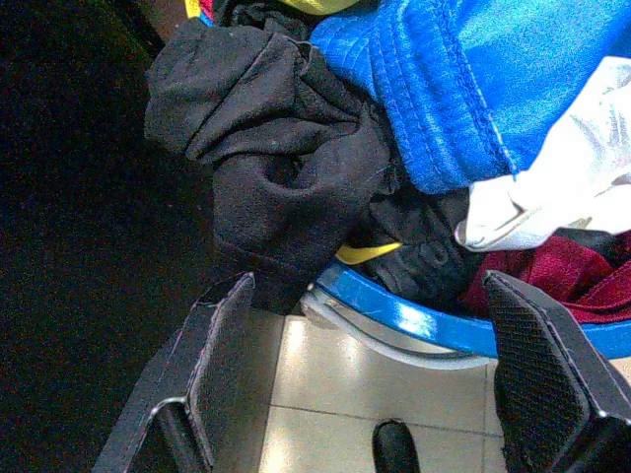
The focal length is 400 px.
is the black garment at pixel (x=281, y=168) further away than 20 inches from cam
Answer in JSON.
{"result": false}

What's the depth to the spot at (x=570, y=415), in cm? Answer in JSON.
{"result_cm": 6.8}

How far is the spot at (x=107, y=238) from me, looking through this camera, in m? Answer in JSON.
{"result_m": 0.214}

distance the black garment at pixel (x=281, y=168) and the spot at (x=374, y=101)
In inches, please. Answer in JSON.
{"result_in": 1.9}

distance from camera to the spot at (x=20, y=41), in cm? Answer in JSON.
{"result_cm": 15.6}

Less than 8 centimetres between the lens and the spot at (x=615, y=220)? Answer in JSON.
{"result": false}

